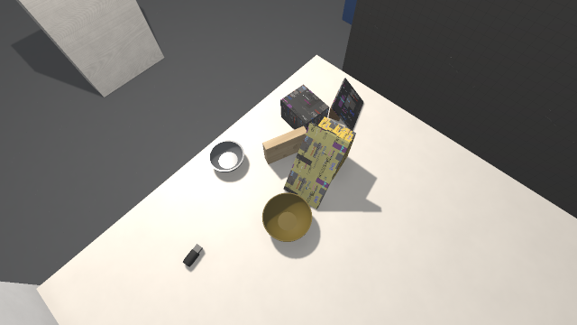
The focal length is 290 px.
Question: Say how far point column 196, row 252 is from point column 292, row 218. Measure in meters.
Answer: 0.215

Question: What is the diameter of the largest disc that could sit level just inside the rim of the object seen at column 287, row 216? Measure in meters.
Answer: 0.102

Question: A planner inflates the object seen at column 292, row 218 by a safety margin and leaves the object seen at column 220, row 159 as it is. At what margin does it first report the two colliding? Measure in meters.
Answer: 0.116

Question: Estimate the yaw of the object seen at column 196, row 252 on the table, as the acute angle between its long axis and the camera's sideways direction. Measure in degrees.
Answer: 57

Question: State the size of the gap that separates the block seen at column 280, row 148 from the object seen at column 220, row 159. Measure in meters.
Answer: 0.047

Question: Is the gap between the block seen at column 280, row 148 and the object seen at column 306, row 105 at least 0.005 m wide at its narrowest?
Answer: Yes

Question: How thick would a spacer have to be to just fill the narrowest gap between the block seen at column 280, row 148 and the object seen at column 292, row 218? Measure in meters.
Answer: 0.096

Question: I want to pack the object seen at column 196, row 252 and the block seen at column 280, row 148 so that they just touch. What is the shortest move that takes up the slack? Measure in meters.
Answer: 0.240

